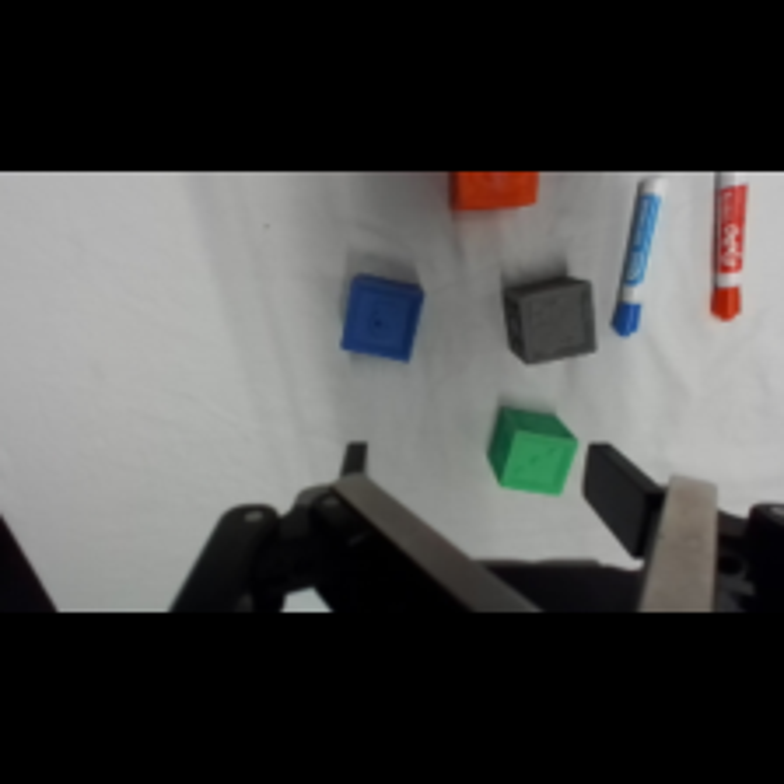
Which direction, left or right, in the image should the green cube at (533, 453) be carried to place it onto the blue cube at (383, 320)?
(A) left
(B) right
A
If the blue cube at (383, 320) tows the green cube at (533, 453) behind it, which way is the pair heading in the image, left or right?
(A) right
(B) left
B
If each object's y is its pixel distance from the top edge of the image, which is farther from zero, the green cube at (533, 453) or the grey cube at (554, 320)?
(A) the green cube
(B) the grey cube
A
With a dark bar growing down from the image's top, would the green cube at (533, 453) stay uncovered longer than the grey cube at (554, 320)?
(A) no
(B) yes
B
